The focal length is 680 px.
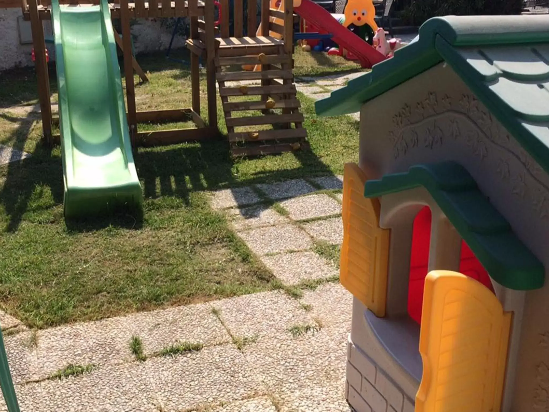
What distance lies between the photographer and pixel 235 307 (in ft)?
12.5

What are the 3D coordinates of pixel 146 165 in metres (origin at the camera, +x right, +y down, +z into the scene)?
(-1.20, -0.38, 6.31)

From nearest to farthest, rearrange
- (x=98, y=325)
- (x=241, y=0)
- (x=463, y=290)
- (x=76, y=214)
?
1. (x=463, y=290)
2. (x=98, y=325)
3. (x=76, y=214)
4. (x=241, y=0)

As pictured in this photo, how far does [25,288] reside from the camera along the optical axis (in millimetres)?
3956

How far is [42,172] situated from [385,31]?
9.65 m

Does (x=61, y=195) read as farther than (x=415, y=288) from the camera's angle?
Yes

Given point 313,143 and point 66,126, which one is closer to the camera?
point 66,126

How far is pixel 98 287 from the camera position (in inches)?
156

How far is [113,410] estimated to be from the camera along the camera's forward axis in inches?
115

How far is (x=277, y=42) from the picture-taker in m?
7.16

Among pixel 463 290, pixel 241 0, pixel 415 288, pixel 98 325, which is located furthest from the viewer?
pixel 241 0

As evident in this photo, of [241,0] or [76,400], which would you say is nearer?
[76,400]

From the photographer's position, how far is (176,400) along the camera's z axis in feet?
9.84

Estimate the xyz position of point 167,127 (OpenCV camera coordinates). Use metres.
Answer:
(-1.23, -0.90, 7.67)

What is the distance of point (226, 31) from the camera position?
7531mm

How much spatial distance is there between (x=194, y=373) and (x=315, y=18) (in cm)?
906

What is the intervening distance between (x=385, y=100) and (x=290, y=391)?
1404 millimetres

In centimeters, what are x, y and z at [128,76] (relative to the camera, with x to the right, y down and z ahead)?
(-146, -130, 669)

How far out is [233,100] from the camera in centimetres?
894

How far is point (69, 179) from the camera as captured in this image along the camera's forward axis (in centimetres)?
503

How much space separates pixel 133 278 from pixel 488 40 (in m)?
2.76

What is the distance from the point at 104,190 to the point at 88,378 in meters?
2.01

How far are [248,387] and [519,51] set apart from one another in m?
1.88
